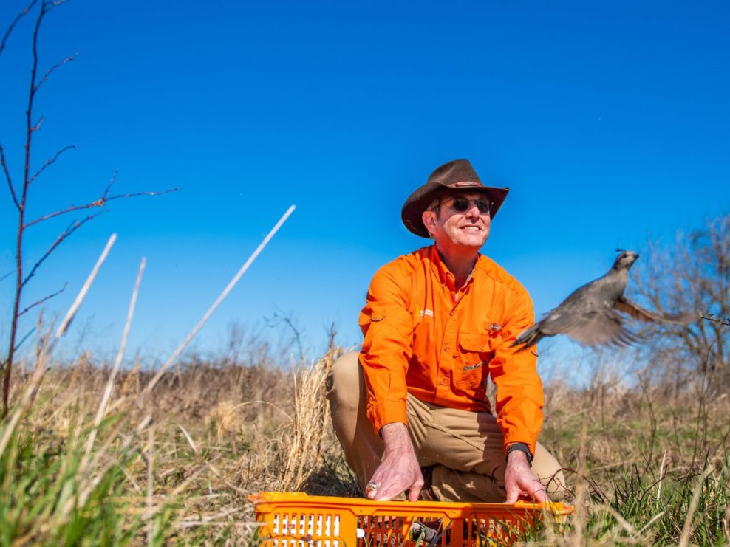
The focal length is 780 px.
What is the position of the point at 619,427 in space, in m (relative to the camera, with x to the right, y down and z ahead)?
(2.70, 1.63, 8.08)

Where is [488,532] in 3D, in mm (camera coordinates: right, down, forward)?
(469, 984, 2942)

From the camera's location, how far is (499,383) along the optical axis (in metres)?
3.68

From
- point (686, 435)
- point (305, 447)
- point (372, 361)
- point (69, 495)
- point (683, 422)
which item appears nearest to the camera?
point (69, 495)

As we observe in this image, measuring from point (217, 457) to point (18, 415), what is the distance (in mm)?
3041

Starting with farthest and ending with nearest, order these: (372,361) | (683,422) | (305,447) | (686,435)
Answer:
1. (683,422)
2. (686,435)
3. (305,447)
4. (372,361)

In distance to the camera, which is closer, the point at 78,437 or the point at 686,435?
the point at 78,437

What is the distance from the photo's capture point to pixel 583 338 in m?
2.61

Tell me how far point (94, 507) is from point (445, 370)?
2.23 meters

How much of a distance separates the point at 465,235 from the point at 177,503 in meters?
1.96

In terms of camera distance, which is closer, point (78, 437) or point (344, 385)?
point (78, 437)

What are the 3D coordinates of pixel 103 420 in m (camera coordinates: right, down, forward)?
(-0.70, 0.40, 2.21)

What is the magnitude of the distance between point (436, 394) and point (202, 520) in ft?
5.70

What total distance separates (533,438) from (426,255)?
1133 millimetres

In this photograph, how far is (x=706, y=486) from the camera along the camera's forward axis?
3251 millimetres

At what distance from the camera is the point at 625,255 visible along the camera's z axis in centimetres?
276

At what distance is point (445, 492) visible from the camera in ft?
13.6

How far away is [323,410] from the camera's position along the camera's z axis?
4.66 m

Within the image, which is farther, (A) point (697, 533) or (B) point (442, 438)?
(B) point (442, 438)

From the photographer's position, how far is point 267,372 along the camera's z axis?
10660 millimetres

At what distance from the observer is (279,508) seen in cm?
281

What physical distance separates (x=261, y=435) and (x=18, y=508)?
355cm

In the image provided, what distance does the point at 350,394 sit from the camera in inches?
156
